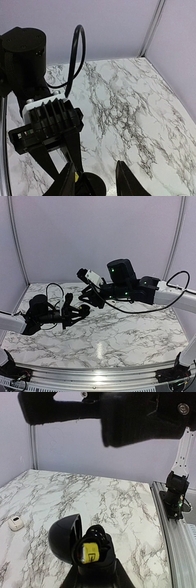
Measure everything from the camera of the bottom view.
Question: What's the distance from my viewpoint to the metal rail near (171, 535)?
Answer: The distance between the lens and the metal rail near (171, 535) is 37.7 cm.

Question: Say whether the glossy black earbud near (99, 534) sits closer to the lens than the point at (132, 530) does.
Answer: yes

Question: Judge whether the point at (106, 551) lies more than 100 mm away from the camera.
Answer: no

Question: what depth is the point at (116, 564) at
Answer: In camera coordinates, the point at (116, 564) has a depth of 7.9 cm.

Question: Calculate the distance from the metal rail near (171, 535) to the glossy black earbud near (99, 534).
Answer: A string stretched from the metal rail near (171, 535) to the glossy black earbud near (99, 534) would measure 39.0 cm.

